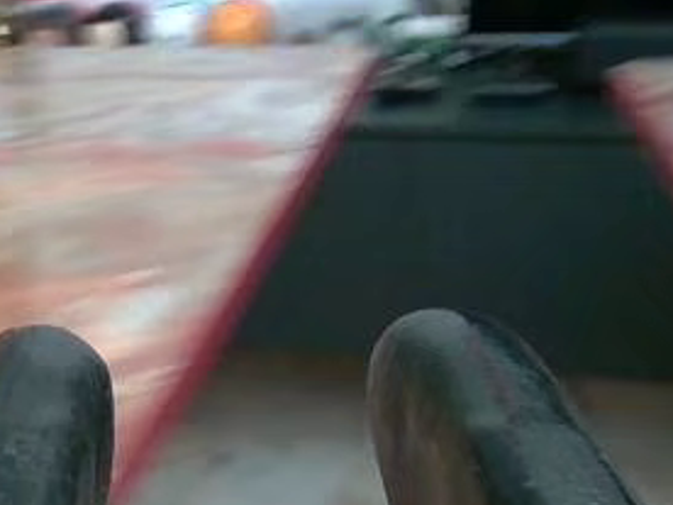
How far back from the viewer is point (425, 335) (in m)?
0.10

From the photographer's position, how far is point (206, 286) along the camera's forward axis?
44.6cm

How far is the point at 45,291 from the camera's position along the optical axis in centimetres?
44.0

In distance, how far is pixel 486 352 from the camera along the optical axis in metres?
0.09

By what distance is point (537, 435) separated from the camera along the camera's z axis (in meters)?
0.07

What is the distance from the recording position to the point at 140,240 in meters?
0.50

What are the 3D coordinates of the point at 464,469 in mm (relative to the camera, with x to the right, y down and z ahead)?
(9, 16, 76)

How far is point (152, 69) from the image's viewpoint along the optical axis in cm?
90.4

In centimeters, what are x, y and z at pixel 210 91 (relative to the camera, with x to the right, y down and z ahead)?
(-10.5, -13.3, 82.6)

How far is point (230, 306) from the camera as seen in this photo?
43.8 cm

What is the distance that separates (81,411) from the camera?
0.08 meters
